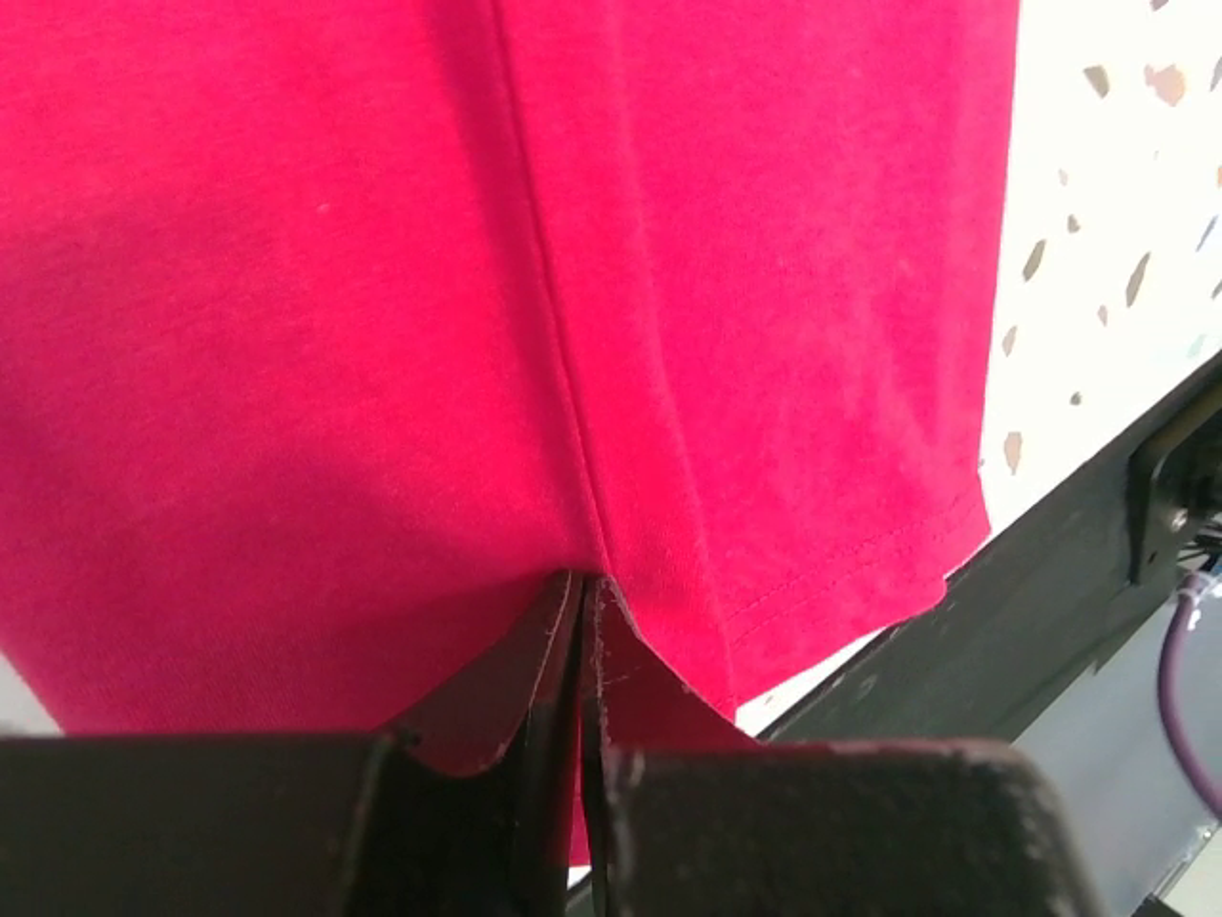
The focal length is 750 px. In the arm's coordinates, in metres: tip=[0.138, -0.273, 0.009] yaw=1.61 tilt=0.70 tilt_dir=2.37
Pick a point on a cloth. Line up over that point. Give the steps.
Cloth: pixel (409, 306)
Going straight down, the gripper lands at: (569, 576)
Error right in the image ≈ -0.027 m
Error up in the image ≈ 0.057 m
Image right, in the arm's axes = (cos(yaw), sin(yaw)) = (cos(1.61), sin(1.61)) = (-0.039, 0.999)
Image up, in the arm's axes = (-sin(yaw), cos(yaw)) = (-0.999, -0.039)
Move = error right * image right + error up * image up = -0.027 * (-0.039, 0.999) + 0.057 * (-0.999, -0.039) = (-0.056, -0.029) m
New position = tip + move = (0.138, -0.273) + (-0.056, -0.029) = (0.082, -0.302) m
Length of the move = sqrt((-0.056)^2 + (-0.029)^2) = 0.063 m
Lined up before moving (within 0.02 m)? 0.063 >= 0.02, so no
